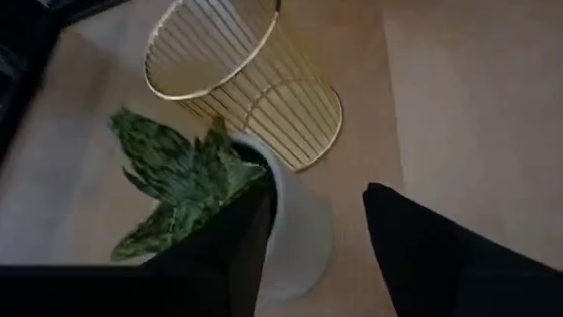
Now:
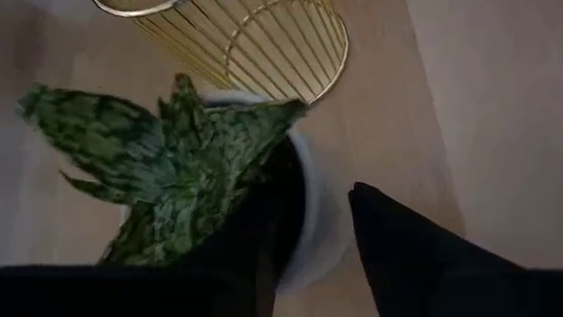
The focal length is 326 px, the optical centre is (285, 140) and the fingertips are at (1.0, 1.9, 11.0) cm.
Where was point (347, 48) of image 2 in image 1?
[341, 122]
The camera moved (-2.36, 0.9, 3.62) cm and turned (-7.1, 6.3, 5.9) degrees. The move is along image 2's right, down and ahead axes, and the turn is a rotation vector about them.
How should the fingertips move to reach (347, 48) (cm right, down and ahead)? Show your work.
Same point in image 1: (341, 122)
Lens distortion: small
Corrected for the turn = (341, 122) rotated by (7.1, -6.3, -5.9) degrees = (301, 78)
Disparity in x = 301 - 347 = -46 px
Pixels from centre = 301 - 285 = 16 px
Depth = (focal length · move right - pixels from centre · move ahead) / disparity = (326 · (-2.36) - 16 · 3.62) / (-46) = (-769.36 - 57.92) / (-46) = -827.28 / (-46) = 18.0 cm
Right of the camera = (x - centre x) · depth / focal length = (347 - 285) · 18.0 / 326 = 3.4 cm
Down from the camera = (y - centre y) · depth / focal length = (48 - 140) · 18.0 / 326 = -5.1 cm
From the fingertips = (right, down, depth) - fingertips = (3.4, -5.1, 18.0) - (1.0, 1.9, 11.0) = (2.4, -7.0, 7.0) cm
Between the fingers? no
